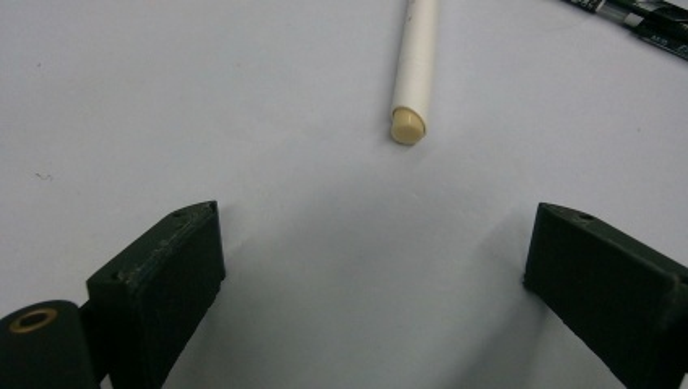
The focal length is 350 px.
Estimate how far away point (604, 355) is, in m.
0.07
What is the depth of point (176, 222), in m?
0.07
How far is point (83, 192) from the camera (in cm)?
11.4
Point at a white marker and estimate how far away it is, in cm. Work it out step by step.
Pixel: (414, 68)
Opposite edges: (398, 69), (431, 73)
Apparent size = sqrt((431 - 398)^2 + (73 - 69)^2) = 33 px
Real size: about 1.2 cm
Distance = focal length * real size / apparent size = 350 * 1.2 / 33 = 12.7 cm
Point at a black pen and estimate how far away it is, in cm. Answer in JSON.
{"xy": [656, 20], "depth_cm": 14.0}
